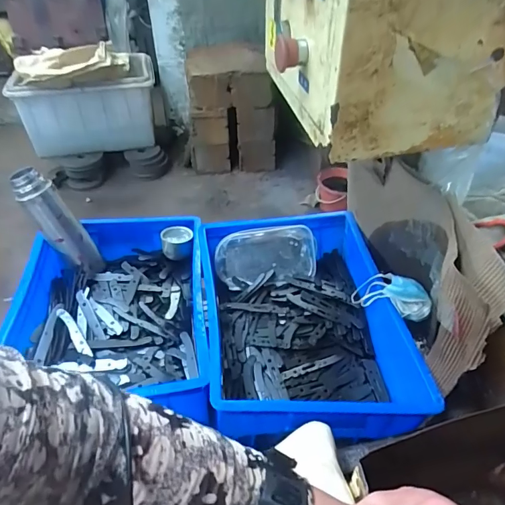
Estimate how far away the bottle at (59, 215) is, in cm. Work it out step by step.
Endpoints: (18, 170), (97, 273)
Actual size ≈ 23.3 cm
Size in the image = √((97 - 18)² + (273 - 170)²) = 130 px
Focal length ≈ 410 px
Depth = focal length · actual size / size in the image = 410 · 23.3 / 130 = 73.5 cm
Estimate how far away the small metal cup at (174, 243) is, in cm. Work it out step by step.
Endpoints: (176, 225), (176, 261)
Actual size ≈ 7.1 cm
Size in the image = 261 - 225 = 36 px
Depth = focal length · actual size / size in the image = 410 · 7.1 / 36 = 80.9 cm
